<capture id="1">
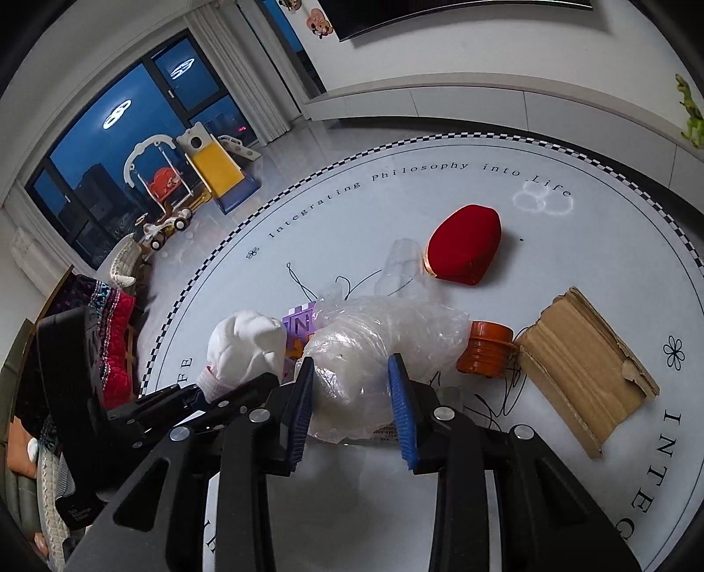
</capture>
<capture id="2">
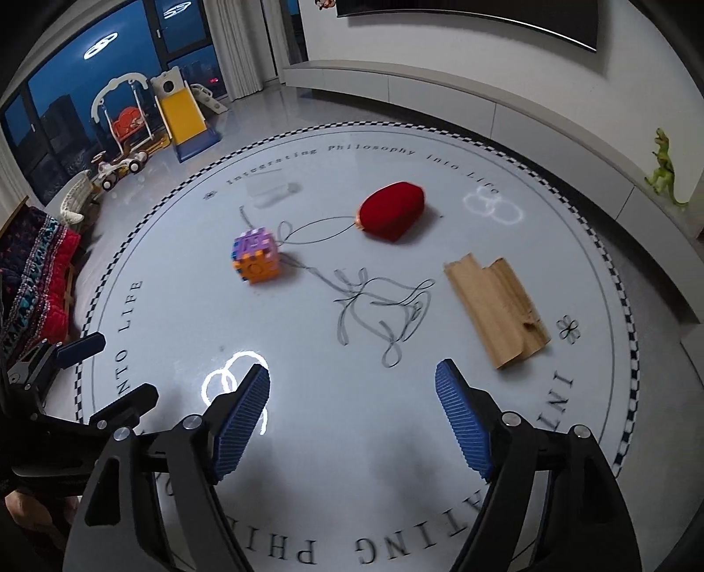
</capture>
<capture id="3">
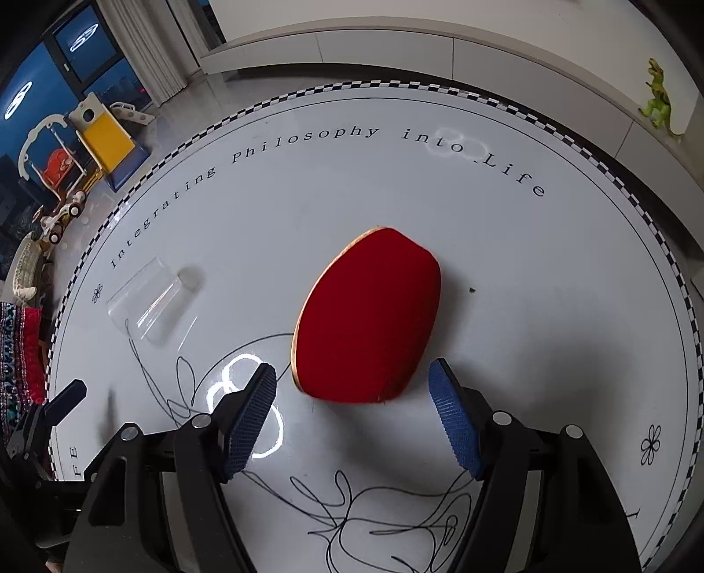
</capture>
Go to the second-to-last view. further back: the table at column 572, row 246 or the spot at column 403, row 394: the table at column 572, row 246
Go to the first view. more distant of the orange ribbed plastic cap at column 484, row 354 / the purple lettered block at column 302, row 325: the purple lettered block
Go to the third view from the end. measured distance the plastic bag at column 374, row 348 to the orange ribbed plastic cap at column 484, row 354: 7.1 cm
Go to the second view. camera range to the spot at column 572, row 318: 21.3 cm
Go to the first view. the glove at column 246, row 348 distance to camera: 16.4 cm
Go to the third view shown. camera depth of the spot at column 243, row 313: 16.2 cm
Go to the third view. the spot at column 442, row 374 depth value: 10.2 cm
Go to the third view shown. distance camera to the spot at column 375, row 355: 10.8 cm
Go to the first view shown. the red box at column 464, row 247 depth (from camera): 20.7 cm
